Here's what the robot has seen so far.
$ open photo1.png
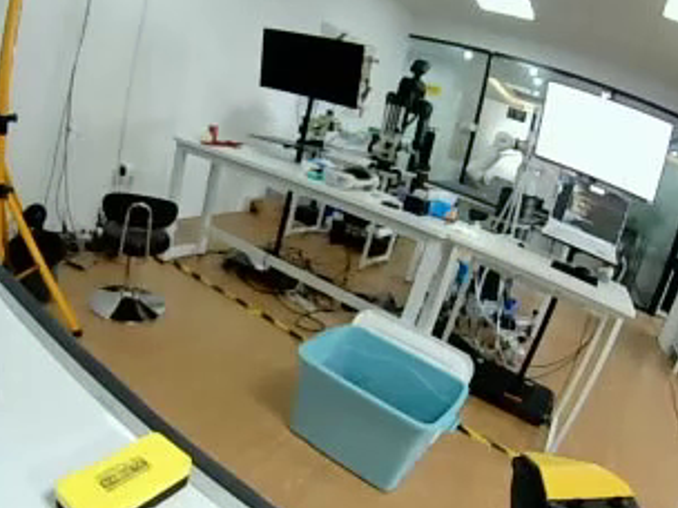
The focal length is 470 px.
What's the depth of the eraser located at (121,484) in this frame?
0.29 m
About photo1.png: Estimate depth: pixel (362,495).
1.37 m
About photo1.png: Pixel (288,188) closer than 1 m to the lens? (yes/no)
No
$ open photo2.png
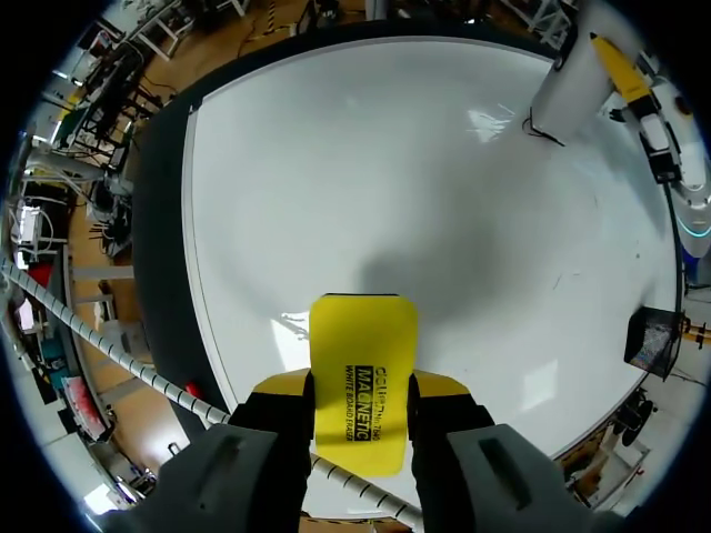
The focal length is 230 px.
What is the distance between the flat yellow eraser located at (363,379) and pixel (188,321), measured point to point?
0.21 m
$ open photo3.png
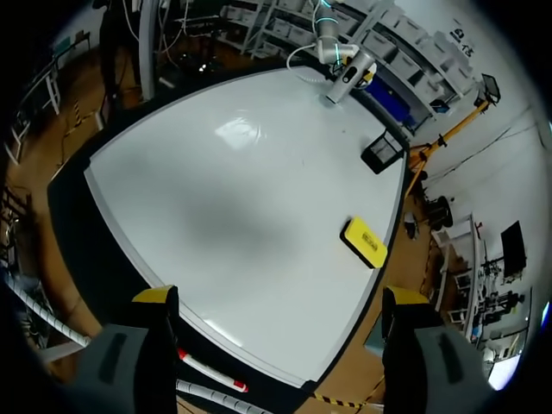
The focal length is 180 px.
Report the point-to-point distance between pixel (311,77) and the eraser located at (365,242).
0.65 m
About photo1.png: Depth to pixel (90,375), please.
0.43 m
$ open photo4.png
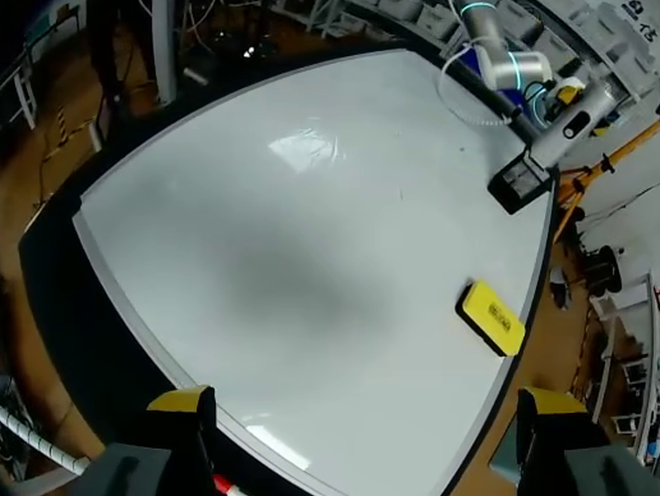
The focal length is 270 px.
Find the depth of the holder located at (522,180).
0.37 m
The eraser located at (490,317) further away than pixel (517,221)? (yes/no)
No
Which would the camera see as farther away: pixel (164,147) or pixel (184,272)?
Pixel (164,147)
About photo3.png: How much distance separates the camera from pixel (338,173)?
0.39 m
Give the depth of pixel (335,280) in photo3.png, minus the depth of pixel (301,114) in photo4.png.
-0.09 m
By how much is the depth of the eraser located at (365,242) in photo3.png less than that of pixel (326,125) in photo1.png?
3.11 m
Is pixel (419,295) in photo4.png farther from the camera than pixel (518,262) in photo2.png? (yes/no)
Yes
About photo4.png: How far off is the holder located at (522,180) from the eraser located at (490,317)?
0.27 m
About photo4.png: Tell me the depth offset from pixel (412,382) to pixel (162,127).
0.07 m
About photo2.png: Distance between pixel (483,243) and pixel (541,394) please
0.18 m
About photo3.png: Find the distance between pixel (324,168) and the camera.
0.38 m
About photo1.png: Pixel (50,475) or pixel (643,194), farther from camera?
Pixel (643,194)
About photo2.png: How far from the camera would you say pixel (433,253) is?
0.17 m
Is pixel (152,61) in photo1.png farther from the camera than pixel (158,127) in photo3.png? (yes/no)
Yes
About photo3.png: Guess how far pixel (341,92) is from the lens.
0.40 m
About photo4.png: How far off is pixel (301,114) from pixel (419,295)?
0.31 m
